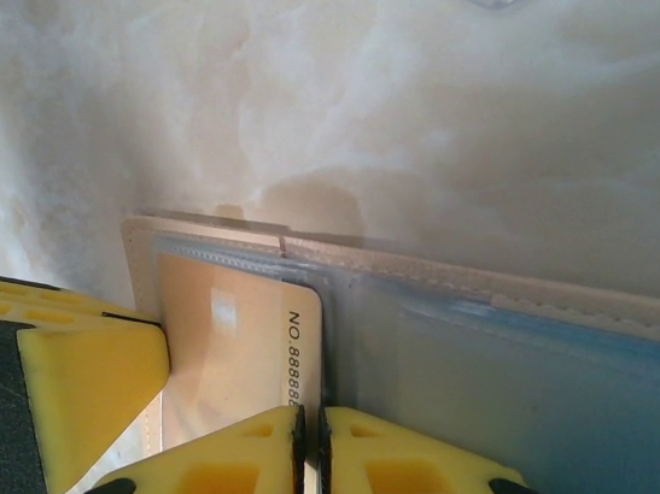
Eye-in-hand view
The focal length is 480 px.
### distance from pixel (255, 358) to pixel (477, 448) in mm? Format: JSON
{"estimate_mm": 49}

### distance from pixel (381, 259) to pixel (126, 440) in mm? Format: JSON
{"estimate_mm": 138}

### distance from pixel (146, 103) to pixel (25, 225) in mm? Format: JSON
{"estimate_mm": 105}

### Could you estimate how far pixel (255, 358) is from the camera in mm? Format: JSON
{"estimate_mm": 104}

